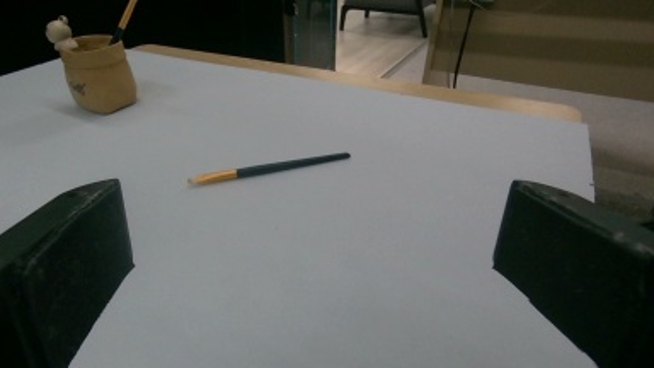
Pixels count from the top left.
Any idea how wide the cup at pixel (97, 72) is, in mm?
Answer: Approximately 74 mm.
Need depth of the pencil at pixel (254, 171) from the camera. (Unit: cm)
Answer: I'd estimate 33.4 cm.
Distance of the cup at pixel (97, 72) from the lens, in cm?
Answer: About 43.0 cm from the camera.
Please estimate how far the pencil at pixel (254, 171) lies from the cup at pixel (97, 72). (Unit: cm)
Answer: ~24.9 cm
